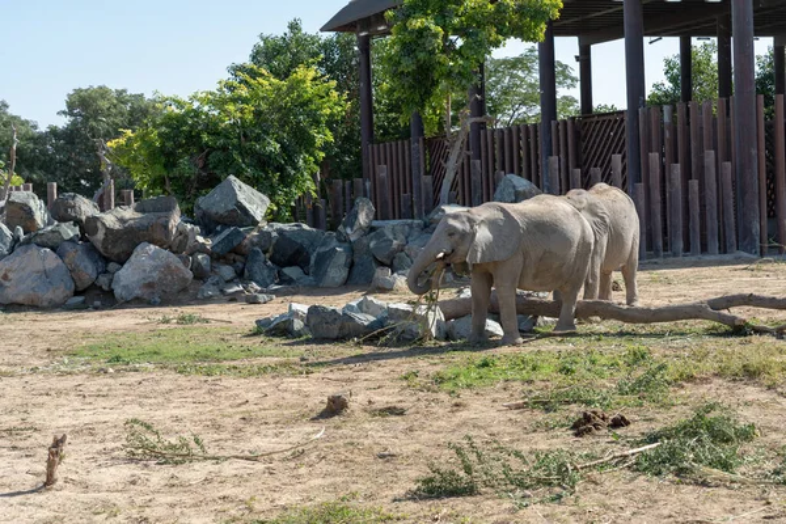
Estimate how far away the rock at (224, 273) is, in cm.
1960.9
